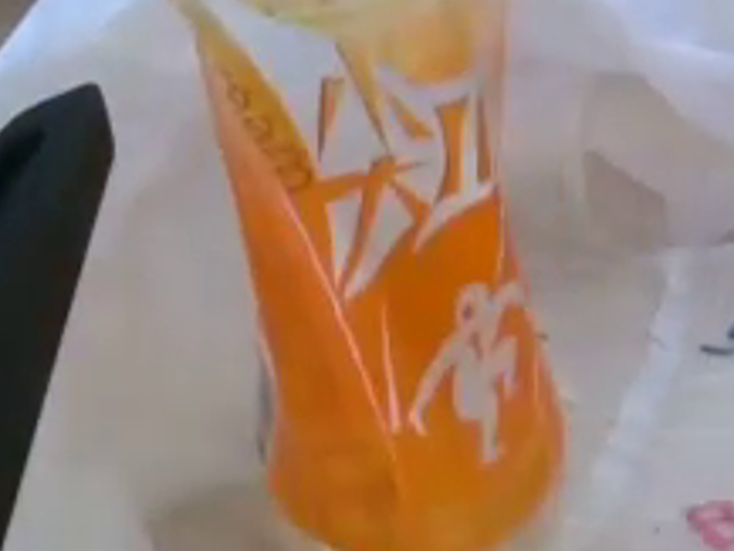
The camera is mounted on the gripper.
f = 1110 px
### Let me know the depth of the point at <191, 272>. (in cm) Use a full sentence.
Measured from the camera, the point at <191, 272> is 28.8 cm away.

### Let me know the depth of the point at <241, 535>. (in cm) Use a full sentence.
Measured from the camera, the point at <241, 535> is 27.4 cm away.

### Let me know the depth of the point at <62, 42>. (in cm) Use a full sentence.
Measured from the camera, the point at <62, 42> is 23.0 cm away.

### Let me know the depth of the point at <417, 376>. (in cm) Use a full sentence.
Measured from the camera, the point at <417, 376> is 21.1 cm away.

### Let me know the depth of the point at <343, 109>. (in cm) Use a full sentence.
Measured from the camera, the point at <343, 109> is 17.1 cm away.

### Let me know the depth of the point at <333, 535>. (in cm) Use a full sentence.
Measured from the camera, the point at <333, 535> is 24.3 cm away.

